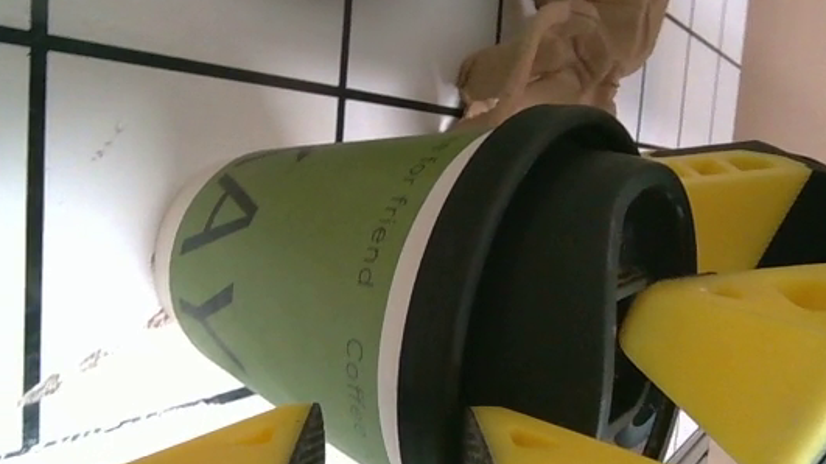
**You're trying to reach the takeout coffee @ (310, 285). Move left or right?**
The takeout coffee @ (310, 285)? left.

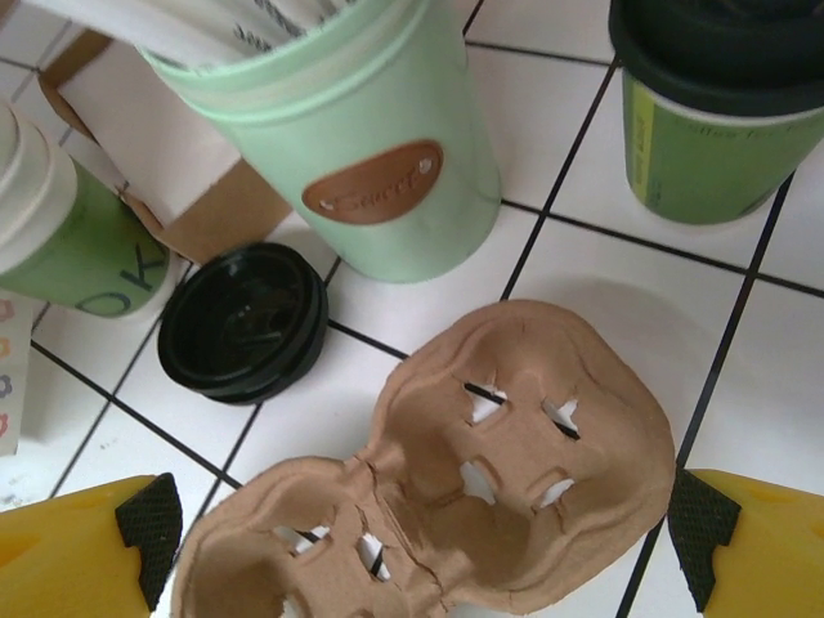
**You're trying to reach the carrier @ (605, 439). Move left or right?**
The carrier @ (605, 439)? right.

